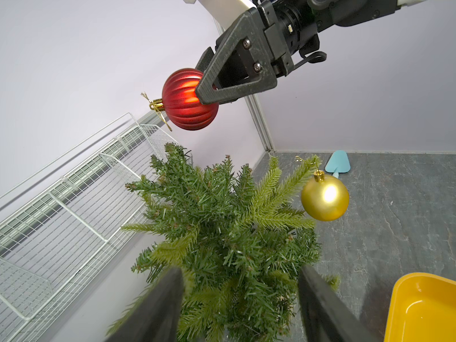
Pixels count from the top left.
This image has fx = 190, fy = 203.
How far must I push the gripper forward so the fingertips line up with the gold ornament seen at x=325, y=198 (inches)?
5.3 inches
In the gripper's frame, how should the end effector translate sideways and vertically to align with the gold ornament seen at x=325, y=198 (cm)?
right by 11.0 centimeters, down by 5.1 centimeters
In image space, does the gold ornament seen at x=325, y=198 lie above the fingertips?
yes
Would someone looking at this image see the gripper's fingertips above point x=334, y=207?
no
